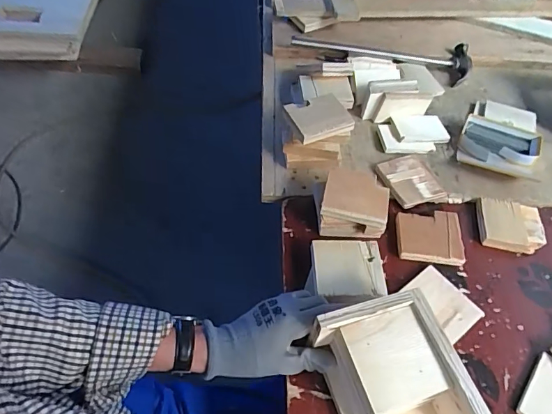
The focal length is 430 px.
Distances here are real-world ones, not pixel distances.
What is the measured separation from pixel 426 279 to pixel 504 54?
569 mm

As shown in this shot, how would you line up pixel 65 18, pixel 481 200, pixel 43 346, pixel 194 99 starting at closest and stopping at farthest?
pixel 43 346 → pixel 481 200 → pixel 65 18 → pixel 194 99

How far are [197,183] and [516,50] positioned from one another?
1016mm

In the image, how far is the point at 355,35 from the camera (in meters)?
0.880

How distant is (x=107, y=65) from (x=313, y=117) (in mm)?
1084

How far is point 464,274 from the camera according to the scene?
0.597m

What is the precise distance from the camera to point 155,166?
1.472 metres

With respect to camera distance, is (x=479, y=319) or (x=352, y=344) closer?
(x=352, y=344)

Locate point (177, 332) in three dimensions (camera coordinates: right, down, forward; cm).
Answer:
(-10.5, 13.4, 45.4)

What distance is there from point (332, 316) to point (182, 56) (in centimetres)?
123.3

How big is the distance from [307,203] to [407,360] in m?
0.292

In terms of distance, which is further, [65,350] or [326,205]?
[326,205]

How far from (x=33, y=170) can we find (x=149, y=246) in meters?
0.426

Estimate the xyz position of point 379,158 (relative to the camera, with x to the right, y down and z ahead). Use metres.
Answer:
(0.173, -0.081, 0.711)

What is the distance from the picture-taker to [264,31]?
895mm

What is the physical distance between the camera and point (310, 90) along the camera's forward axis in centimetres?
75.0

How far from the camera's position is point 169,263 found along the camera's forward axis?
4.687 feet

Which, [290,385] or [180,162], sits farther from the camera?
[180,162]

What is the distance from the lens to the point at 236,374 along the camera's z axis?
473 millimetres

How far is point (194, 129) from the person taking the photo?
155.0 centimetres

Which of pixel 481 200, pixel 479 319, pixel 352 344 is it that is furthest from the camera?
pixel 481 200

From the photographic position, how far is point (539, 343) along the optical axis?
0.546 m

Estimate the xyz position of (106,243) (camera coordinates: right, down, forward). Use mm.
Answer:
(-553, 120, 1393)
